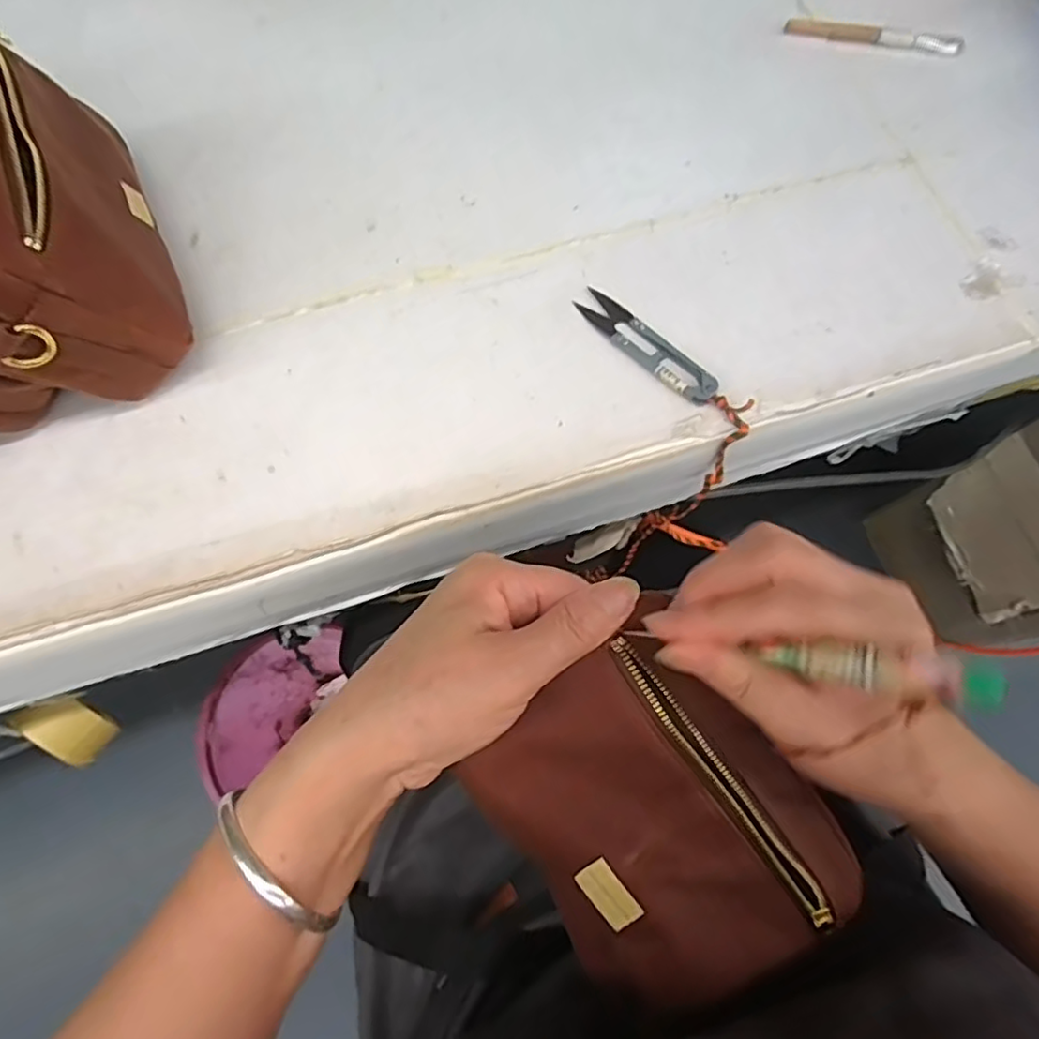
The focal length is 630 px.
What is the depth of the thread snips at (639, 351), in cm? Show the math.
Edges: (575, 302), (707, 403)
True span ~ 10.0 cm
Span in pixels = sqrt((707 - 575)**2 + (403 - 302)**2) = 166 px
Distance from the camera = focal length * true span / span in pixels = 630 * 10.0 / 166 = 38.0 cm
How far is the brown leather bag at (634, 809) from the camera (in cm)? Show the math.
Edges: (550, 681), (773, 969)
True span ~ 14.6 cm
Span in pixels = sqrt((773 - 550)**2 + (969 - 681)**2) = 364 px
Distance from the camera = focal length * true span / span in pixels = 630 * 14.6 / 364 = 25.3 cm
